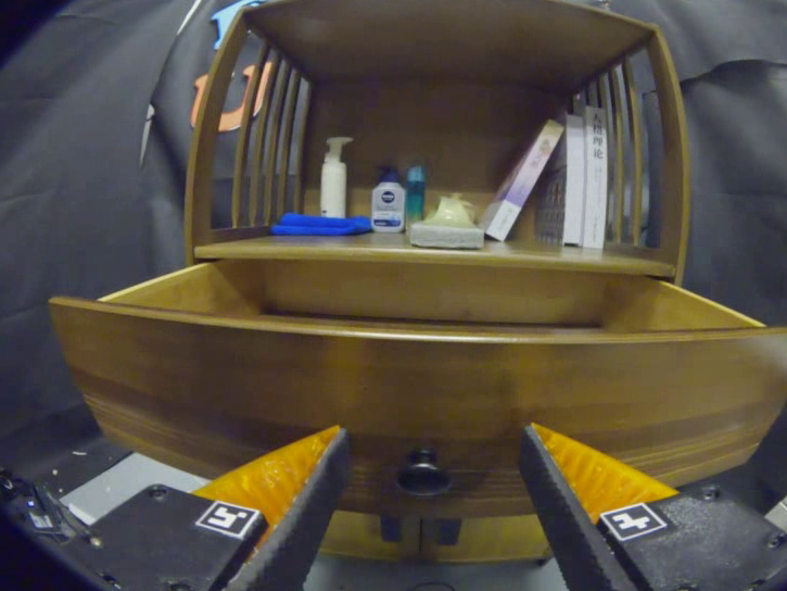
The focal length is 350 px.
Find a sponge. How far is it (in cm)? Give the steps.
Pixel: (440, 237)
Opposite edges: (410, 233), (483, 240)
Size in pixels = sqrt((483 - 410)^2 + (240 - 233)^2) = 73 px
Actual size ≈ 7.3 cm
Distance = focal length * actual size / size in pixels = 350 * 7.3 / 73 = 35.0 cm
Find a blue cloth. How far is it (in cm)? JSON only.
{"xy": [295, 223], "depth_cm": 50.3}
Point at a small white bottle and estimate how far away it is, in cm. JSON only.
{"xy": [333, 168], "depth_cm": 54.6}
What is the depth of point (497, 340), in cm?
13.7
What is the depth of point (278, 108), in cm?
44.4
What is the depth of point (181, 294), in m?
0.265
